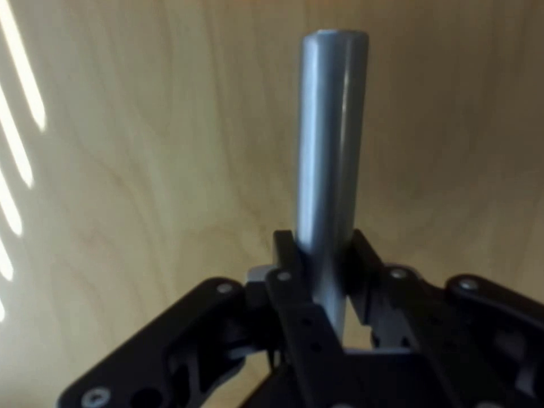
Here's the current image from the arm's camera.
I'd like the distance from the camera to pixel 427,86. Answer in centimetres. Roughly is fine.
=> 16 cm
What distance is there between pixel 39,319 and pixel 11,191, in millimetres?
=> 81 mm
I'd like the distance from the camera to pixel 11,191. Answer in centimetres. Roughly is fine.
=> 21 cm
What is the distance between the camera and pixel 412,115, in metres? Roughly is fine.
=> 0.17 m
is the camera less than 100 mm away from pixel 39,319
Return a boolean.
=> false
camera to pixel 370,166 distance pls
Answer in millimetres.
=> 177 mm
